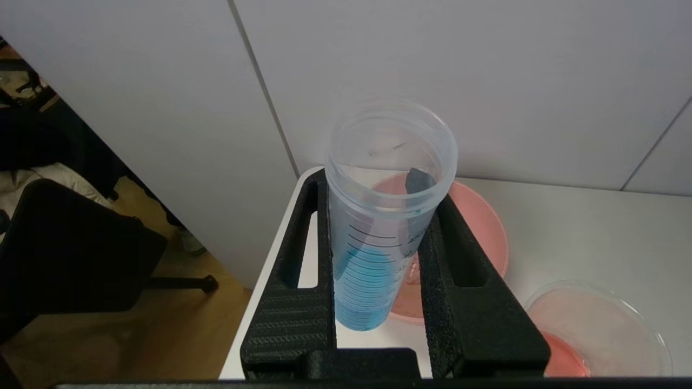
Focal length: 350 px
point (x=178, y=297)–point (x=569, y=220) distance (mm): 1269
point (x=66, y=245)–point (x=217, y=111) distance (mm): 493
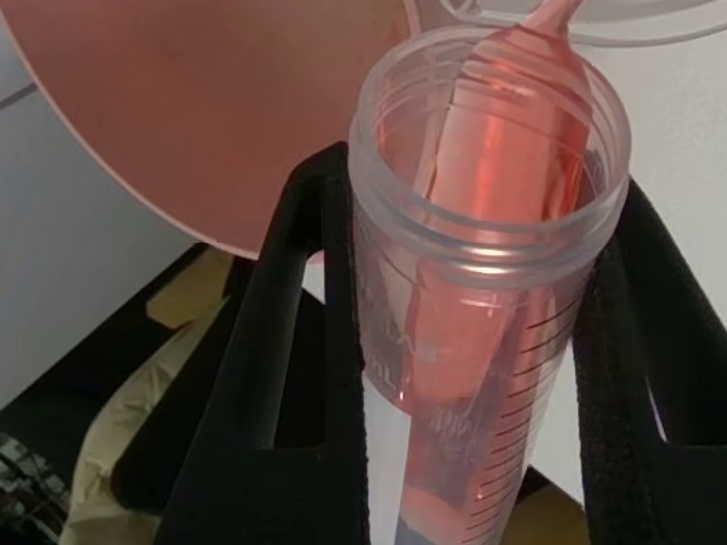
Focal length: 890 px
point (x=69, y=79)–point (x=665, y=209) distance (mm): 184
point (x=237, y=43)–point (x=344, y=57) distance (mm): 37
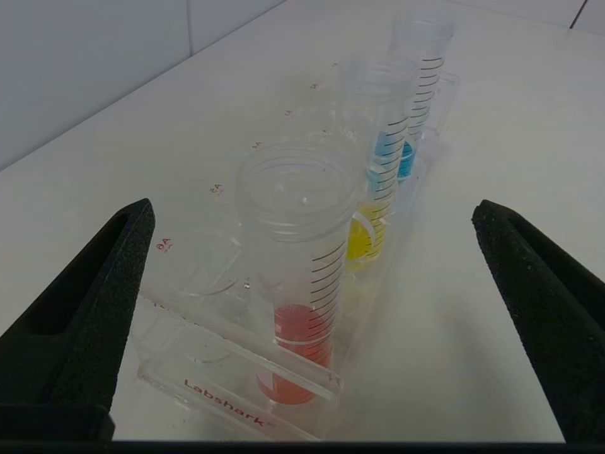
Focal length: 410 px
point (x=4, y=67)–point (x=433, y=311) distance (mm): 303
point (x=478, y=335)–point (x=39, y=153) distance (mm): 316
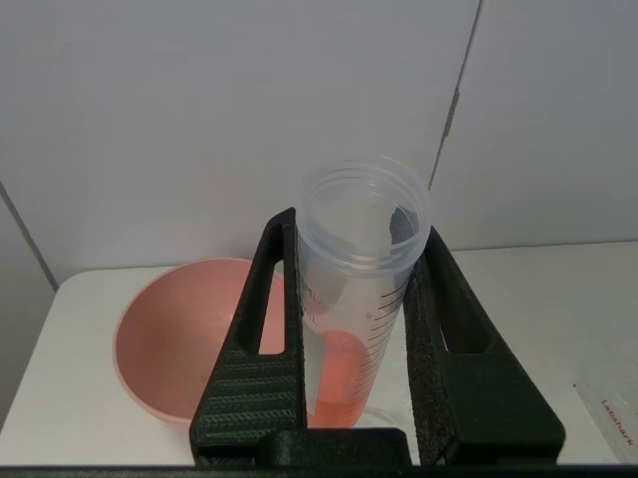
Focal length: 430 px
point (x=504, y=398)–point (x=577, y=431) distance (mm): 376
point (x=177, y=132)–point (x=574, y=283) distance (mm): 447
